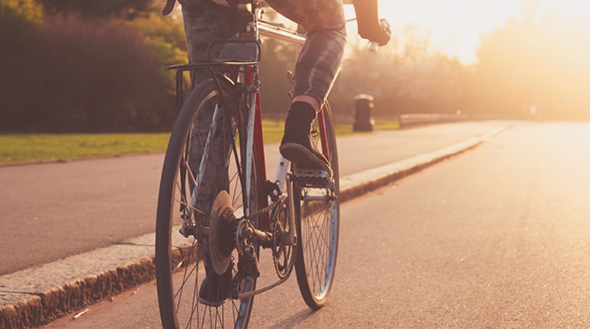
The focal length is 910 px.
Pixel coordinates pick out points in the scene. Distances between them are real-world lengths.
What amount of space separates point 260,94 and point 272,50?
67.9 m

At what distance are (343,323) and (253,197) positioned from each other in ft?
3.33

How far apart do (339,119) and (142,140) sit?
1226 inches

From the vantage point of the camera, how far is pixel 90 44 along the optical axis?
99.1 ft

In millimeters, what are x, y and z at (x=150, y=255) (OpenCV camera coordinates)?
(-787, 496, 4931)

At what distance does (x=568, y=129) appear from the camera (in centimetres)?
4346

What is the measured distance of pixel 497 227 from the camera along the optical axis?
7.27 m

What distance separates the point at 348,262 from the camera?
219 inches

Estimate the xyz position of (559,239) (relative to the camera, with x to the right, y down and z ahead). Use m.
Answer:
(1.91, 0.54, 6.58)

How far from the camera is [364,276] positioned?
5.09 metres

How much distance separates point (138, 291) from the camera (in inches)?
182

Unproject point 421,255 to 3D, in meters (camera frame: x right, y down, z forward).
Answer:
(0.82, 0.59, 5.86)

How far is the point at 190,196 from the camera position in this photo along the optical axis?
2.83 meters

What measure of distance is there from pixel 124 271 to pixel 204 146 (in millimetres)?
1944

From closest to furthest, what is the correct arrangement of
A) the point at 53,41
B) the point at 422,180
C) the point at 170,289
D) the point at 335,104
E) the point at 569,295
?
the point at 170,289, the point at 569,295, the point at 422,180, the point at 53,41, the point at 335,104

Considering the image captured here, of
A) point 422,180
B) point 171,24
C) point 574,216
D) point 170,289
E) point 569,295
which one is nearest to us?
point 170,289

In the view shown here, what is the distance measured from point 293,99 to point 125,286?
173 cm

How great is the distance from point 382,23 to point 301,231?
923 mm

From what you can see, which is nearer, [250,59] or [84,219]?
[250,59]

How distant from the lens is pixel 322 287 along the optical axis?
432 cm

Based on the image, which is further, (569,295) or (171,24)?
(171,24)

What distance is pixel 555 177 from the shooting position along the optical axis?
12711mm
